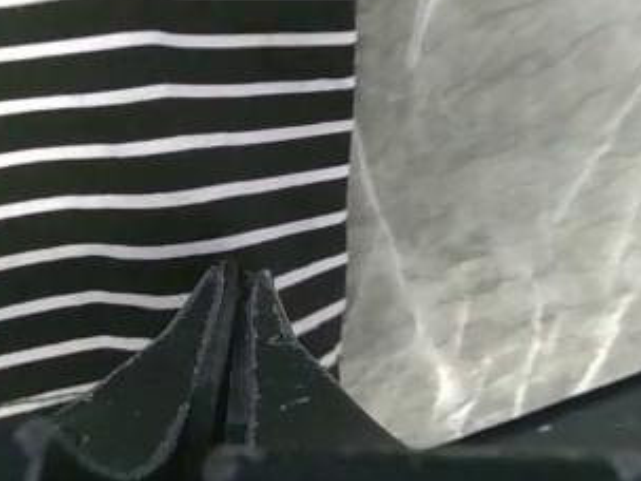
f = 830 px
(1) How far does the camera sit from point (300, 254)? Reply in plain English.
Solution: Depth: 18.5 centimetres.
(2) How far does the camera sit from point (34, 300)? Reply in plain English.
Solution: Depth: 16.5 centimetres.
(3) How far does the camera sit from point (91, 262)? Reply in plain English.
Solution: Depth: 16.7 centimetres.
